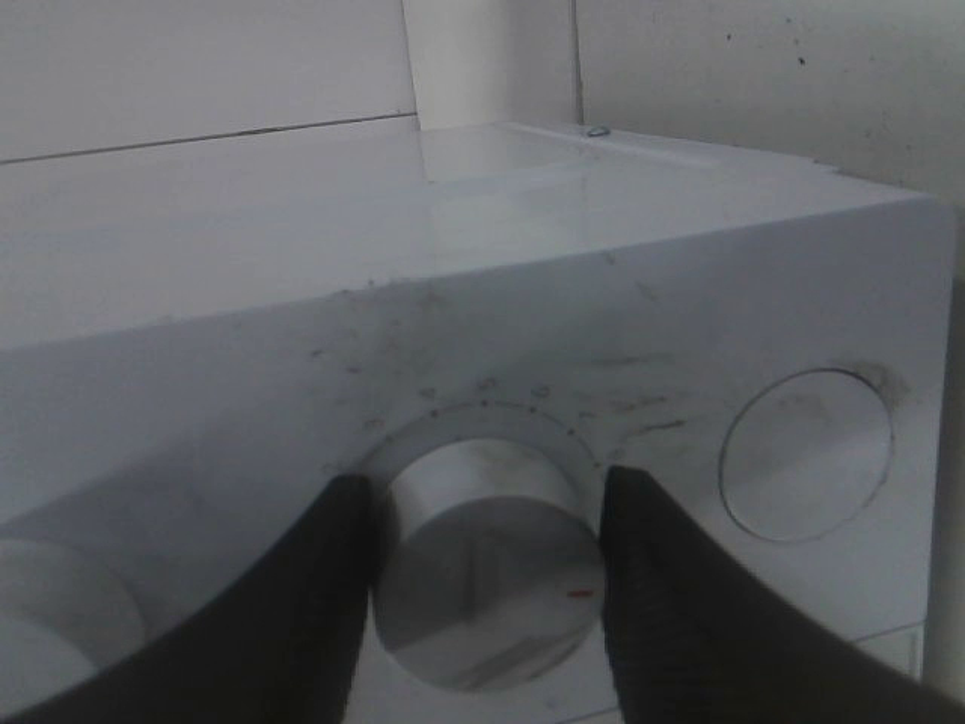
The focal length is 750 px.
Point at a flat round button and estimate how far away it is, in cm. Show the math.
Pixel: (807, 454)
Opposite edges: (738, 524), (872, 389)
Size in the image = √((872 − 738)² + (524 − 389)²) = 190 px
True size ≈ 3.5 cm
Depth = focal length × true size ÷ size in the image = 750 × 3.5 ÷ 190 = 13.8 cm
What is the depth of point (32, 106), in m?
0.722
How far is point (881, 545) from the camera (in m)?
0.152
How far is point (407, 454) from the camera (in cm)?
12.5
